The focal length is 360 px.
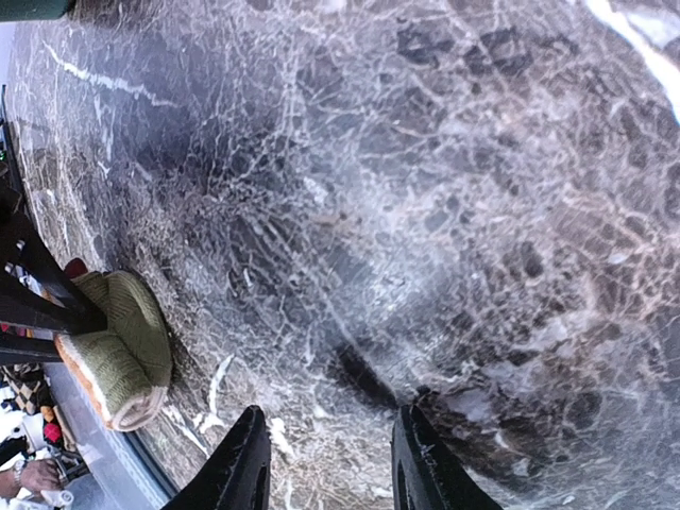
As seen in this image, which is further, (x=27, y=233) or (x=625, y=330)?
(x=27, y=233)

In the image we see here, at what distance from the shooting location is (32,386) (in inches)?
19.35

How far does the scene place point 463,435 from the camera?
0.085 meters

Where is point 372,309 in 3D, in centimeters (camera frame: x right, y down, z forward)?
(1.1, 1.4, 9.3)

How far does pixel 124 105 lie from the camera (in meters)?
0.144

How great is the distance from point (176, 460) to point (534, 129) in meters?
0.260

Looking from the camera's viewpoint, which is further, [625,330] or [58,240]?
[58,240]

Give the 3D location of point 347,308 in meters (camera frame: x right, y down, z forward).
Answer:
(0.005, 0.014, 0.097)

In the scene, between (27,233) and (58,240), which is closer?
(27,233)

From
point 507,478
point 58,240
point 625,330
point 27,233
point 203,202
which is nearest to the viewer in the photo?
point 625,330

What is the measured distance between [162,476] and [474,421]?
271mm

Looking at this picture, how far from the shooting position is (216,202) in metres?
0.118

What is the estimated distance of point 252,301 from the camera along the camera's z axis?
0.387 ft

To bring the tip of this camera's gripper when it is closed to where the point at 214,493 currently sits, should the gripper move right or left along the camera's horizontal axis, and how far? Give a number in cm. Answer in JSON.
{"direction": "left", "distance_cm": 2.3}

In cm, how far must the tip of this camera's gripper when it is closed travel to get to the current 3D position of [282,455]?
5.1

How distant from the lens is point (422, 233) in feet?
0.265

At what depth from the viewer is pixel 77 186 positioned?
0.652 ft

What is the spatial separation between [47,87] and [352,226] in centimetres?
31.2

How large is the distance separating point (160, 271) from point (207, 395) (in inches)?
2.36

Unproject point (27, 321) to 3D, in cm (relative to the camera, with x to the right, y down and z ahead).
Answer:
(-13.5, 3.0, 12.1)

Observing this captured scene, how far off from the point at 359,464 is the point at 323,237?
7.7cm

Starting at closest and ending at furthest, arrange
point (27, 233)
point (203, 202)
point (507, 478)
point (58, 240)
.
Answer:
point (507, 478), point (203, 202), point (27, 233), point (58, 240)

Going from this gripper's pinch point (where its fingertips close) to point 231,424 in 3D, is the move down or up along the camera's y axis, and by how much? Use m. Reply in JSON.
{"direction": "down", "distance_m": 0.024}

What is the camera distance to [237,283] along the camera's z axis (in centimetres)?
12.0

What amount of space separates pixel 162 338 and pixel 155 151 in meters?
0.086

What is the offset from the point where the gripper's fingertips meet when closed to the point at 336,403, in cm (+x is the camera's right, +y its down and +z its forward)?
(0.1, -0.6, 1.4)

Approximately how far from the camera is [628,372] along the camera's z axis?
2.31 inches
